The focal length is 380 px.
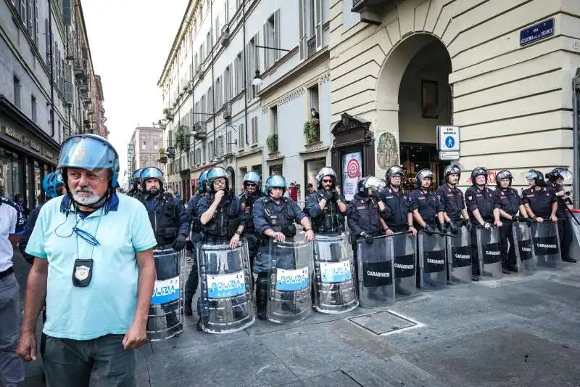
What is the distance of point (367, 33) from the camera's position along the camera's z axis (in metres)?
12.5

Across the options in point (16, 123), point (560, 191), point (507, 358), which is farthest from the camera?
point (16, 123)

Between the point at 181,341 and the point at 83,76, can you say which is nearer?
the point at 181,341

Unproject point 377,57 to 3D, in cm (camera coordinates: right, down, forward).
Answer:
(278, -431, 1209)

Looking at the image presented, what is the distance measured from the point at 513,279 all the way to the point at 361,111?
7577 mm

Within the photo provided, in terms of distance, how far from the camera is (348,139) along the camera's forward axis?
1323 cm

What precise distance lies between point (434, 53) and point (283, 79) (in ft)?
23.2

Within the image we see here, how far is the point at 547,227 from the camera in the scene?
296 inches

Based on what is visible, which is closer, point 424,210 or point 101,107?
point 424,210

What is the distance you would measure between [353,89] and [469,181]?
18.3 ft

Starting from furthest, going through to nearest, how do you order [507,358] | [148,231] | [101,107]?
[101,107] > [507,358] > [148,231]

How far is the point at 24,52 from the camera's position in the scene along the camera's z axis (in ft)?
46.0

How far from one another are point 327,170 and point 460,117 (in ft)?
17.7

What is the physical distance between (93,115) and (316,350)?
5715 cm

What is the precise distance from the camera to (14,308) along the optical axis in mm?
3092

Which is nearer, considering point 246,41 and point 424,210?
point 424,210

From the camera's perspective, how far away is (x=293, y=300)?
5000mm

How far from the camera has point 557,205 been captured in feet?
25.6

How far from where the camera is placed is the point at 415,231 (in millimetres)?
6105

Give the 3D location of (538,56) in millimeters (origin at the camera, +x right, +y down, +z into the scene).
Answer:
(5129, -2815, 7855)

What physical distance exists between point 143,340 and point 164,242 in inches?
127

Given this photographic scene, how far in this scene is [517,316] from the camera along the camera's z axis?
16.0ft

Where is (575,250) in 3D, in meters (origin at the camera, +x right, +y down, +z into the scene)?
(5.92, 1.17, 7.89)
